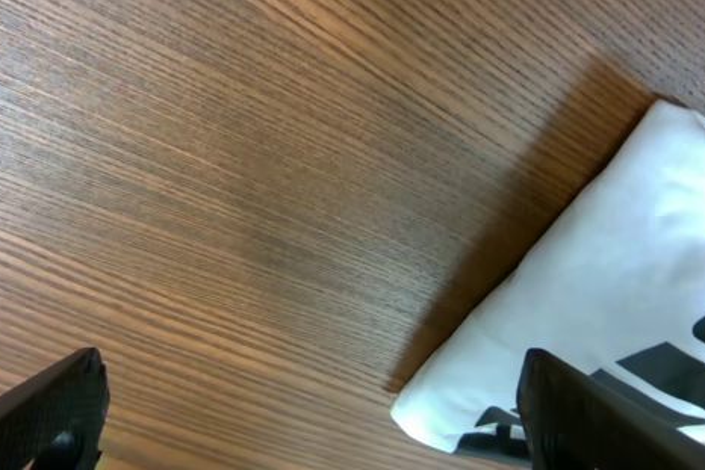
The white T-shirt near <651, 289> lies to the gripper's right.
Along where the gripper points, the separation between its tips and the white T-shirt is 8.1 cm.
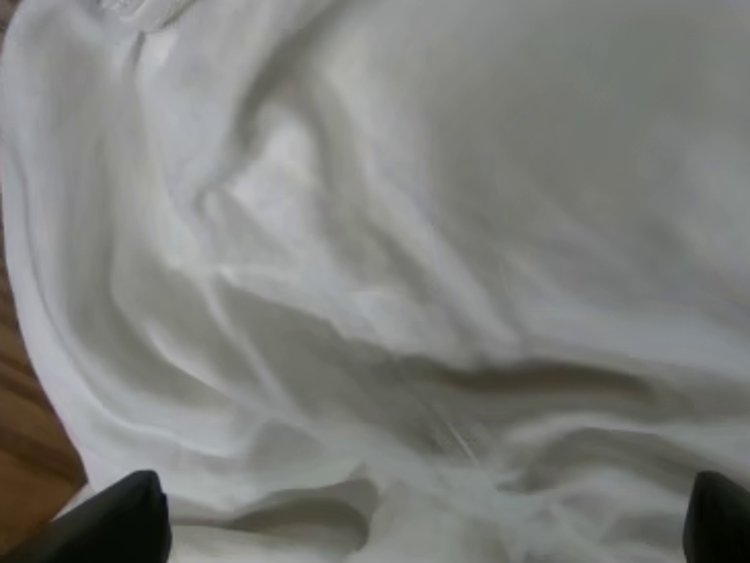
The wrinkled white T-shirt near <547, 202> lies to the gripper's right.
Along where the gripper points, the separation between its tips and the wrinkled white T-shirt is 7.4 cm.
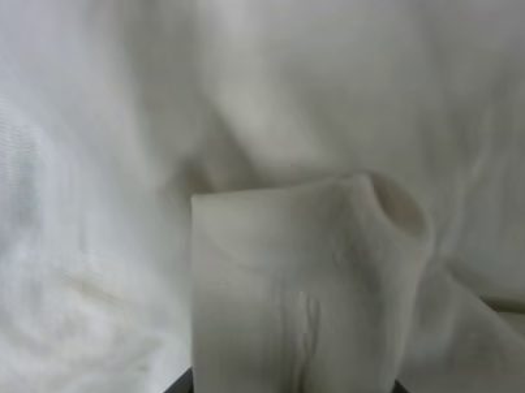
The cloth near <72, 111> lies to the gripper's left.
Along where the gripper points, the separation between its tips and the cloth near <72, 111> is 0.9 cm.
